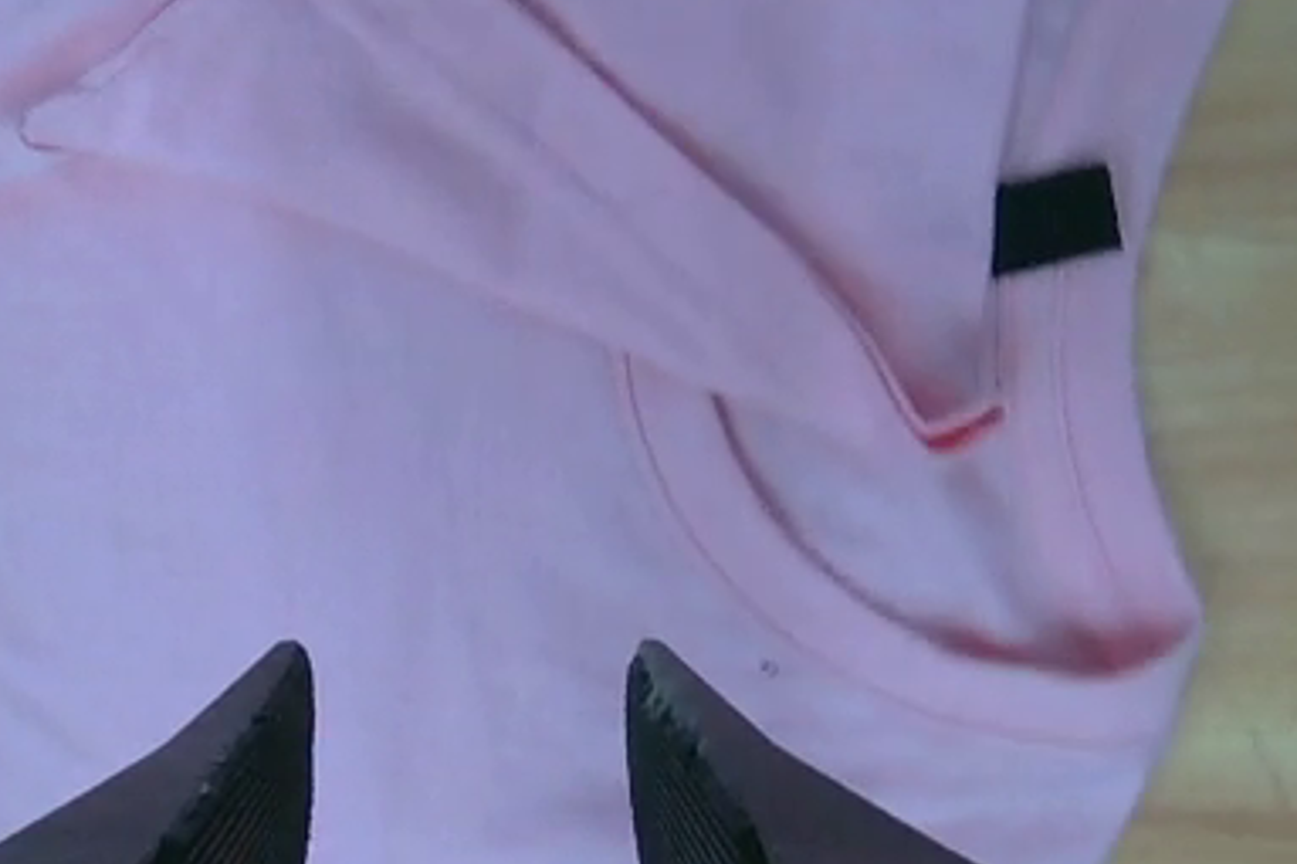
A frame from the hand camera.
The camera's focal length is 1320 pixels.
### Which of the collar or the black tag at (1061, 221) survives longer if the picture is cropped downward from its top?
the collar

### To tow the collar toward the nearer side edge of the picture, do you pull it right?
yes

